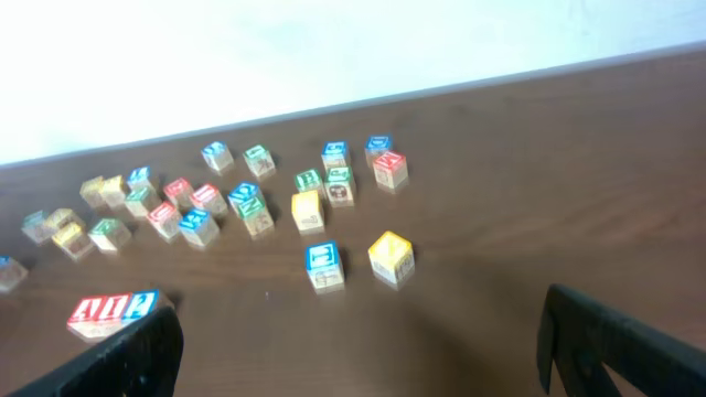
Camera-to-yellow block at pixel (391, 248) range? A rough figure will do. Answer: 0.33 m
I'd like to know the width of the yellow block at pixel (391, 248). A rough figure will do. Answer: 0.03 m
